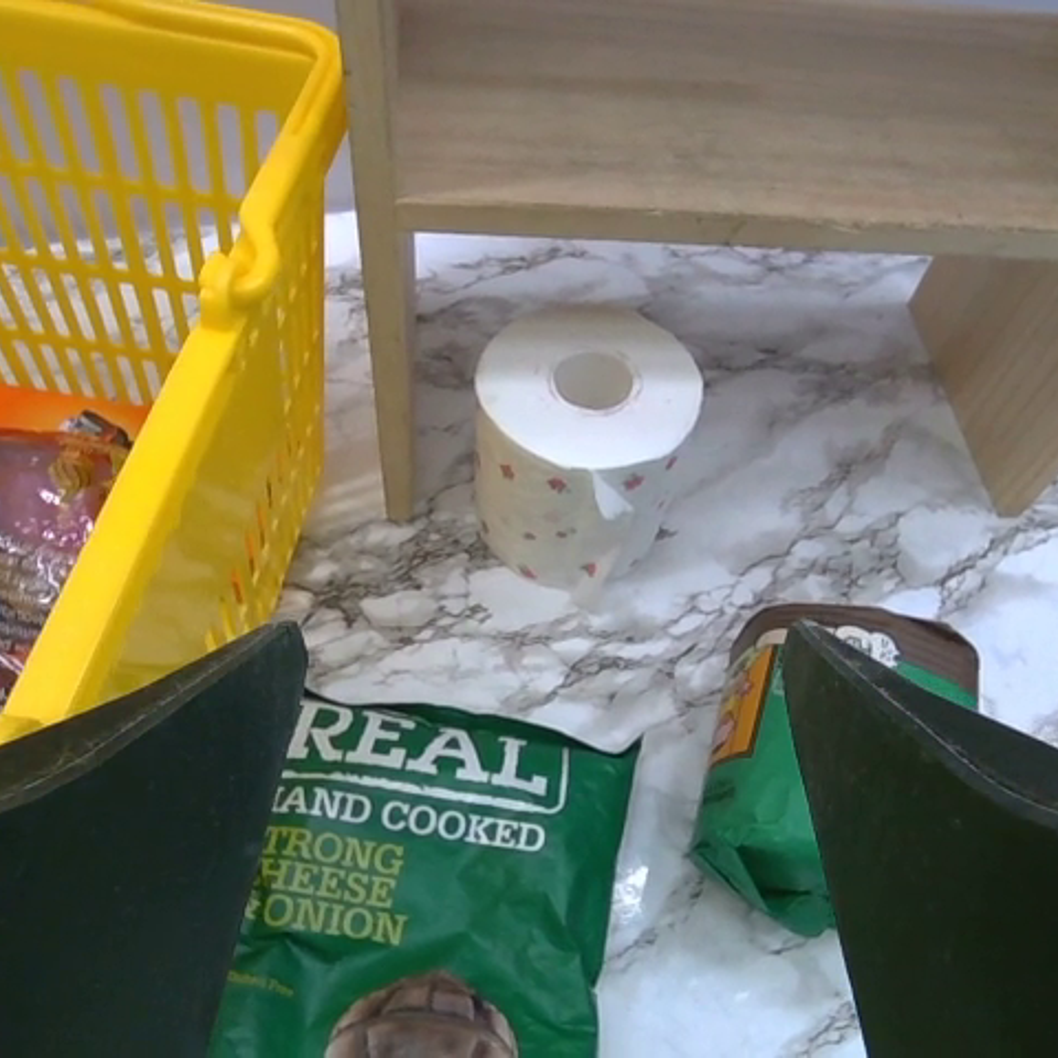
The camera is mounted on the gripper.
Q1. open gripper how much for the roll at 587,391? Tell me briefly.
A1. The estimated width of the roll at 587,391 is 0.099 m.

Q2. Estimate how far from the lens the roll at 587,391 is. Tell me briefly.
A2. The roll at 587,391 sits 0.430 m from the camera.

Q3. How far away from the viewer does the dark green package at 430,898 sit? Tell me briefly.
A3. The dark green package at 430,898 appears at a camera distance of 0.354 m.

